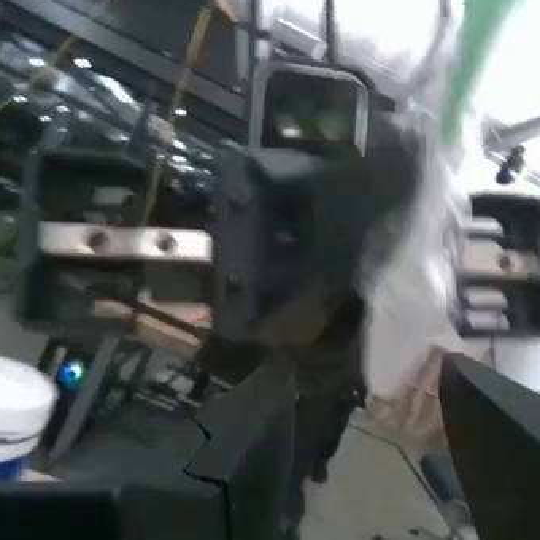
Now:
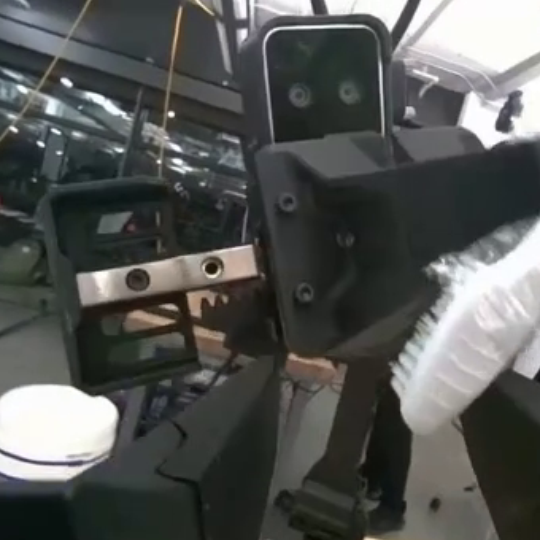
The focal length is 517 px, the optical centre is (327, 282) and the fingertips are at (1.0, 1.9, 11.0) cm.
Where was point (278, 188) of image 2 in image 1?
[235, 182]
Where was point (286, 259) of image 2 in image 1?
[227, 247]
